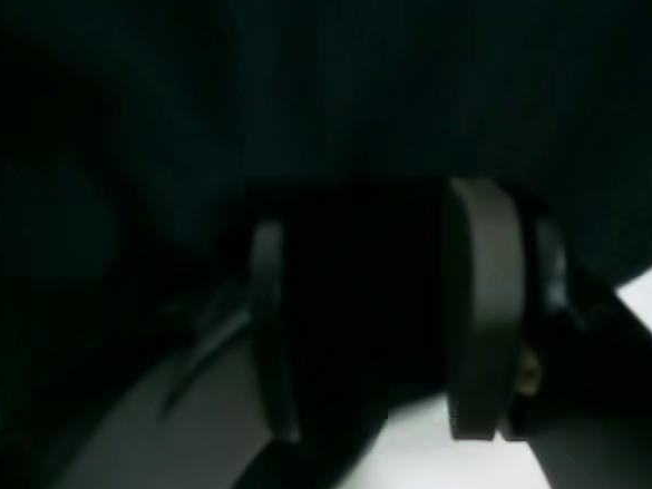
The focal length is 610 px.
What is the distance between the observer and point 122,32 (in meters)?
0.122

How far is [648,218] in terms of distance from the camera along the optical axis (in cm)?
12.5

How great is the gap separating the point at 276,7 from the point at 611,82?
0.232ft

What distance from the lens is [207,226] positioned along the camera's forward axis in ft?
0.410

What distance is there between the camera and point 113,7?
4.80 inches

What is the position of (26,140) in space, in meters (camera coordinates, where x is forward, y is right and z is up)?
(0.126, -0.058, 0.020)

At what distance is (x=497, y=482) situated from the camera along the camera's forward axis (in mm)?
136

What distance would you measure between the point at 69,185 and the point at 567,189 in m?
0.101

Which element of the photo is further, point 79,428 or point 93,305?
point 93,305

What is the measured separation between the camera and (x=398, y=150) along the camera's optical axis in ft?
0.405

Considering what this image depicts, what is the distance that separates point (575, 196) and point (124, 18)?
3.81 inches

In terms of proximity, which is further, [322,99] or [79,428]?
[322,99]

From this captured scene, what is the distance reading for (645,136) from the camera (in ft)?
0.404

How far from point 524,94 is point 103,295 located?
0.095 metres

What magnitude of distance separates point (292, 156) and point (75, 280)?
0.050 meters

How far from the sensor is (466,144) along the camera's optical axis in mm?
123

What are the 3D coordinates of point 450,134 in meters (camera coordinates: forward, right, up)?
(0.123, 0.026, 0.023)

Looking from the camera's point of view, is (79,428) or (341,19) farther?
(341,19)

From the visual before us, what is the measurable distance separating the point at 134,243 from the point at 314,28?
0.056 meters

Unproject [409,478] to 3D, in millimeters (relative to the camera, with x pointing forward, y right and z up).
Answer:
(137, 20, -54)

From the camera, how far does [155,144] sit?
124mm
